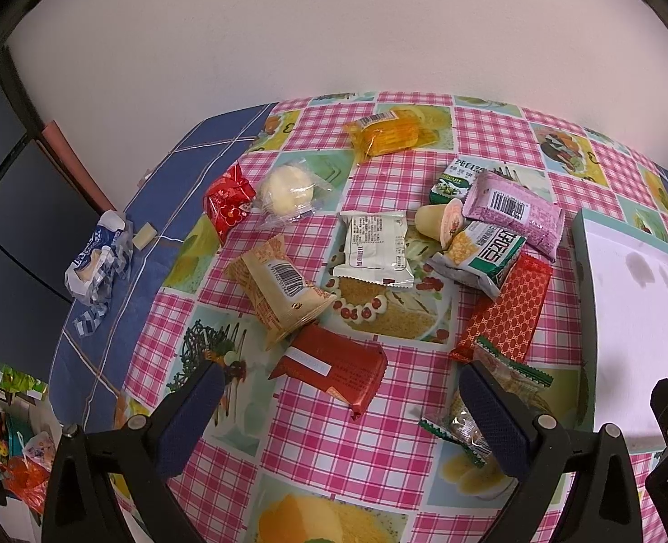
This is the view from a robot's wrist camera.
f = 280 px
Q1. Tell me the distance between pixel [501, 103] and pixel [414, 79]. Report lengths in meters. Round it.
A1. I'd say 0.15m.

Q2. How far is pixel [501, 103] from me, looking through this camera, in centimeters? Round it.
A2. Looks like 34cm.

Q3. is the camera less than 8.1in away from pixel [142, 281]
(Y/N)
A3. N.

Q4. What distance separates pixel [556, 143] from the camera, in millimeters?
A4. About 280mm from the camera.

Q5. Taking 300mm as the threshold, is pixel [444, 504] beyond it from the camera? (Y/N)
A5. N.

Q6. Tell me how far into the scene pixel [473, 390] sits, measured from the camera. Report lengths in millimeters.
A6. Around 89mm.

